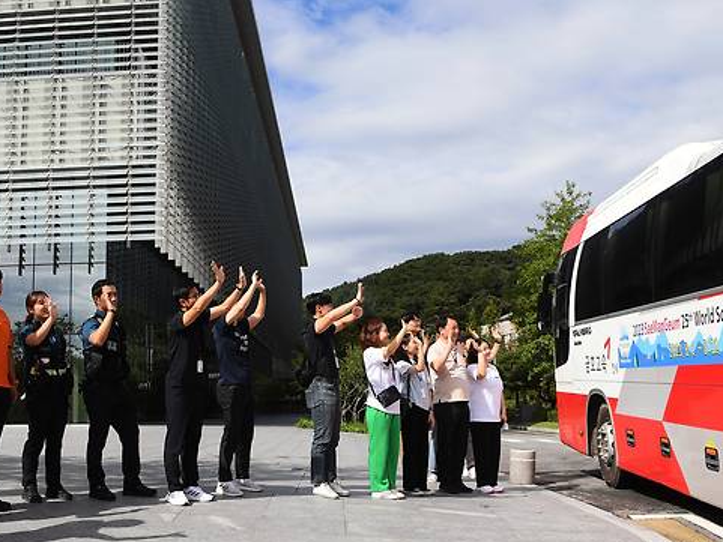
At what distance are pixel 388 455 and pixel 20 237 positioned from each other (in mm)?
20087

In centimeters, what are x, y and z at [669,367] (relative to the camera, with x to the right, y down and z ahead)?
(268, 84, 769)

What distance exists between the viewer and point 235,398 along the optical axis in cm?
799

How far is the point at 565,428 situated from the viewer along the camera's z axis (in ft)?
36.8

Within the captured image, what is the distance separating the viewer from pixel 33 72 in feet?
85.5

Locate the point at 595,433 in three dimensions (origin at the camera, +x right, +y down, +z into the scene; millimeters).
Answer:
(2660, 1845, 9992)

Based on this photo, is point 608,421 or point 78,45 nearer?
point 608,421

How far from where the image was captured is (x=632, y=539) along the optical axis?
6.31 meters

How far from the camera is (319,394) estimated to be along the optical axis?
7.96 meters

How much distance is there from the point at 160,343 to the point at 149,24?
34.8 feet

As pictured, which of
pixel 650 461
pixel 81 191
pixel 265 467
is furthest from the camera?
pixel 81 191

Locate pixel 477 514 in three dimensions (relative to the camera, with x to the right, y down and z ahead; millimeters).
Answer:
(970, 2047, 7352)

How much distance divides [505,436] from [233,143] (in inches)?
747

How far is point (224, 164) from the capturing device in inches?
1322

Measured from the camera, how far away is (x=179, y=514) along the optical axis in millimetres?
6817

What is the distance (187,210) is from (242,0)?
19047 mm

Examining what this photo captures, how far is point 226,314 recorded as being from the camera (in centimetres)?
811

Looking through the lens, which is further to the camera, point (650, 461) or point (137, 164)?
point (137, 164)

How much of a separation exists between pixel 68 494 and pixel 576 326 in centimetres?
619

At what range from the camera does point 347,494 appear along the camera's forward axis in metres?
8.21

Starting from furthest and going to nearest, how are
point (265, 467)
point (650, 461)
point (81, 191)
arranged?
point (81, 191)
point (265, 467)
point (650, 461)

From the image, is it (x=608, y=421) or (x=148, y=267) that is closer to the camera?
(x=608, y=421)

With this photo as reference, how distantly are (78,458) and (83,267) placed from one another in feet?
46.0
